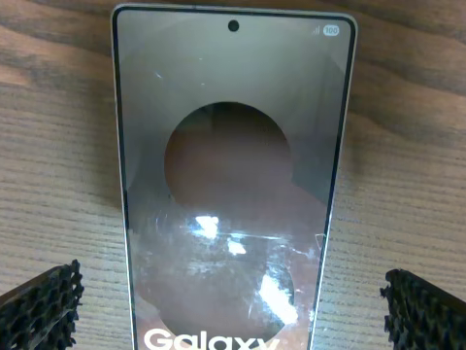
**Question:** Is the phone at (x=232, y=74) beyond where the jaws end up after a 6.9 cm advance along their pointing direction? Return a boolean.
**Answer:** false

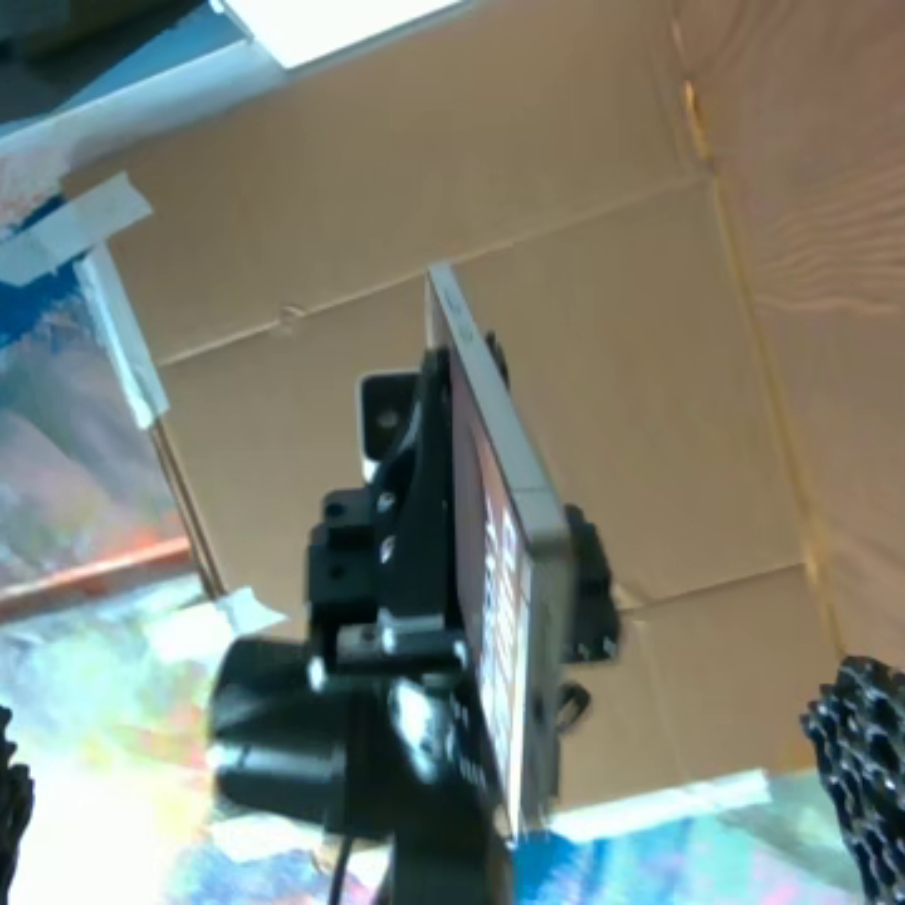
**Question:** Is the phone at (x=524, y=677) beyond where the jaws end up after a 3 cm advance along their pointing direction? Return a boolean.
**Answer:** true

